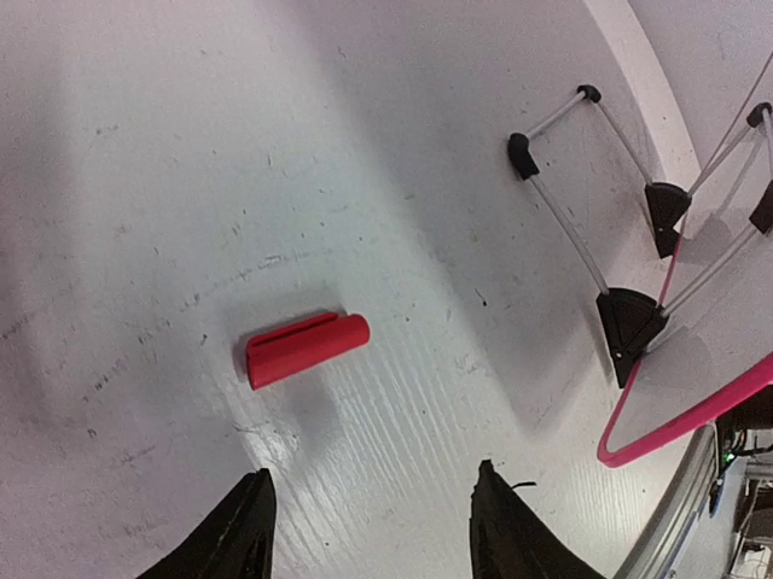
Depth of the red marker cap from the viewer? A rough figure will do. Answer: 12 cm
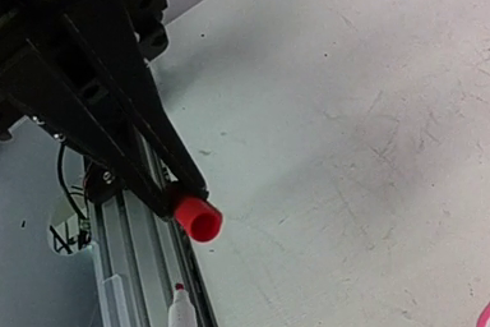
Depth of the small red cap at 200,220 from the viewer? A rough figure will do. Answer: 14 cm
